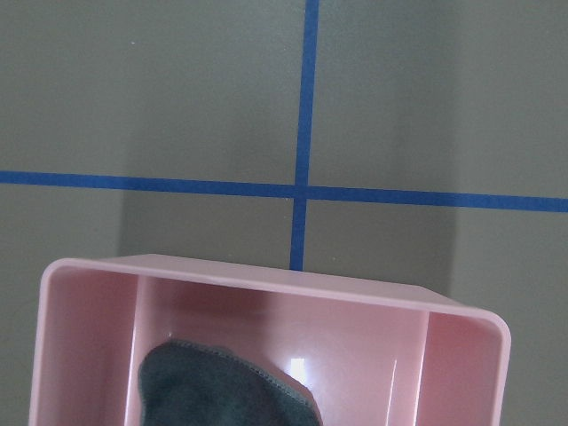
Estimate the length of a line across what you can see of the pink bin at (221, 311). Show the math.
Physical span ≈ 24.7 cm
Edge pixels: (37, 340), (509, 340)
Apparent span = 509 − 37 = 472 px
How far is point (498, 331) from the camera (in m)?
0.204
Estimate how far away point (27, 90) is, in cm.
32.8
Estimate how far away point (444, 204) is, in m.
0.304
